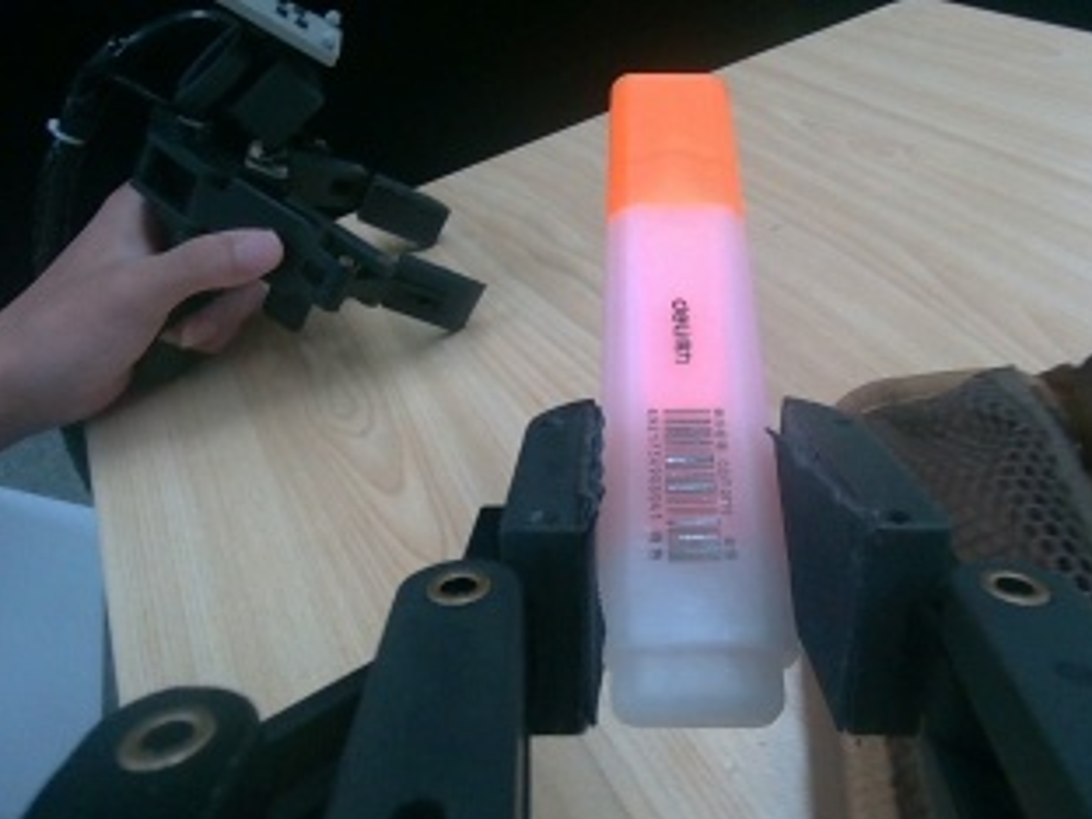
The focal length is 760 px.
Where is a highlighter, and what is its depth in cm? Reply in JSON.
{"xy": [691, 540], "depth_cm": 8.4}
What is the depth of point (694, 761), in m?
0.190
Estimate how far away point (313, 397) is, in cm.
31.8
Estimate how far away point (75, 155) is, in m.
0.296
